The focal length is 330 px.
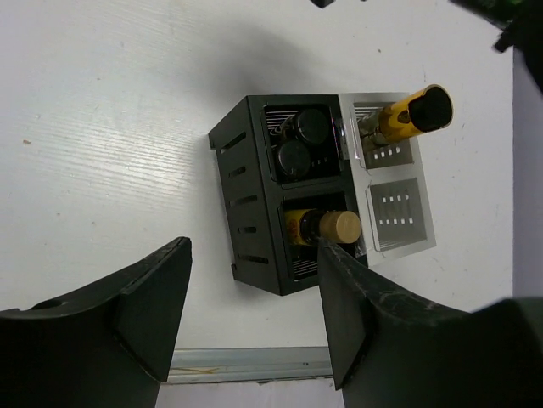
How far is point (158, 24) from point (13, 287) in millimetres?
337

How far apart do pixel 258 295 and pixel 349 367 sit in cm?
35.5

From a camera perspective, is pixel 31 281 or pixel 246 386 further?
pixel 246 386

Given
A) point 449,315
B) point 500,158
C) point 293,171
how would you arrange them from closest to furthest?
point 449,315
point 293,171
point 500,158

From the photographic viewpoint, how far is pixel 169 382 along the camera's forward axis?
0.381 metres

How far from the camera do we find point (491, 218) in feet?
2.165

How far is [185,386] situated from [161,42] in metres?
0.412

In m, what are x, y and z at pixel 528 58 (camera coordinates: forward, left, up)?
(0.221, -0.176, 0.100)

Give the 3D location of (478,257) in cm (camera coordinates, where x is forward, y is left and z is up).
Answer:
(63.4, -41.1, -9.6)

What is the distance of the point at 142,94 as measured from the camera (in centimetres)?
39.3

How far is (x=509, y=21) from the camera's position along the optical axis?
0.228 m

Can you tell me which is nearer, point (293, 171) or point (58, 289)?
point (293, 171)

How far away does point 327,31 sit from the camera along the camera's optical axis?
0.518 meters

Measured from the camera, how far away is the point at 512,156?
2.493 ft

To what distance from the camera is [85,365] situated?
64 mm

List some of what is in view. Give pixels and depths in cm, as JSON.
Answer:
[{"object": "black organizer", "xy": [246, 203], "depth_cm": 34.8}, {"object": "brown bottle", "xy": [327, 228], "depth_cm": 29.3}, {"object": "white organizer", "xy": [398, 217], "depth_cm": 42.7}, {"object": "amber-yellow bottle", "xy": [416, 115], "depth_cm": 31.8}]

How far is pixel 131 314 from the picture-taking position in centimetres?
8.6

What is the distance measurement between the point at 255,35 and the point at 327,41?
123 mm
